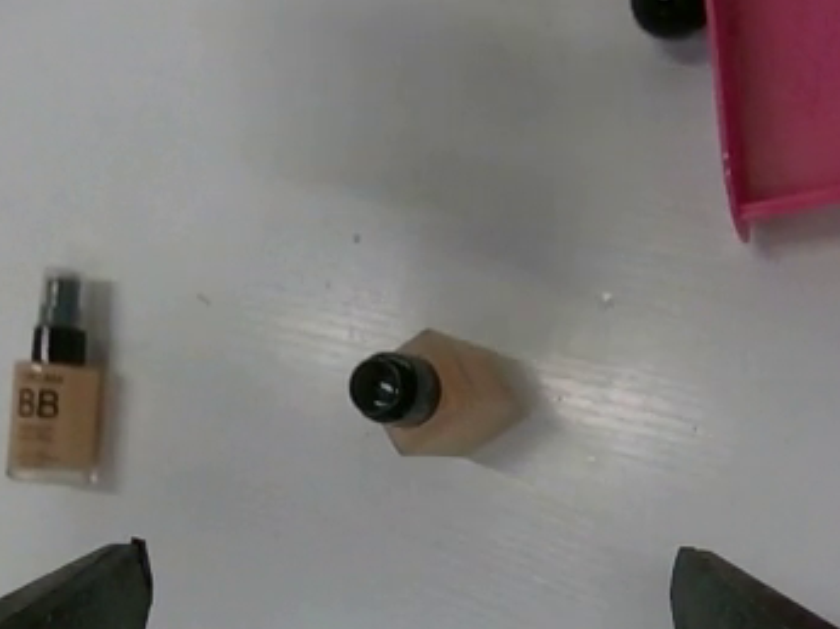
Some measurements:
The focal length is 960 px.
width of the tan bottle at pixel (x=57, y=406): 3.6cm
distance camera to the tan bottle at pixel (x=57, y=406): 41.2cm
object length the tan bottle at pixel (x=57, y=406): 9.5cm
